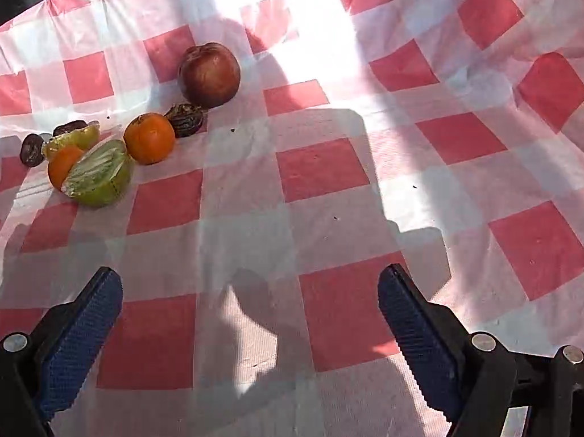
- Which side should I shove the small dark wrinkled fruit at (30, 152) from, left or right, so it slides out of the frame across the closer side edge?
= right
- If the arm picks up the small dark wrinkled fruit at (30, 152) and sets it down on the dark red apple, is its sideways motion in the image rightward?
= yes
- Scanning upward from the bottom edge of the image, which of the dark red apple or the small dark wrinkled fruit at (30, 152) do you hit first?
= the small dark wrinkled fruit
